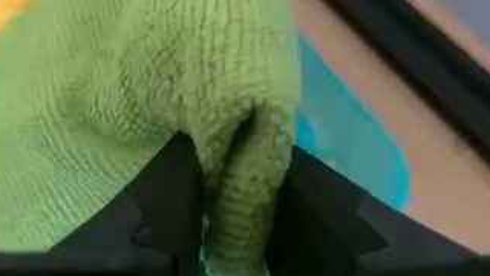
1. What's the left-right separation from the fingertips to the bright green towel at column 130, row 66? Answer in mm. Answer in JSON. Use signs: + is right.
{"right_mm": -20}
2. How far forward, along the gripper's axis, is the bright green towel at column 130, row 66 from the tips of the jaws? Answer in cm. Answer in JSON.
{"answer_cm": 1.4}
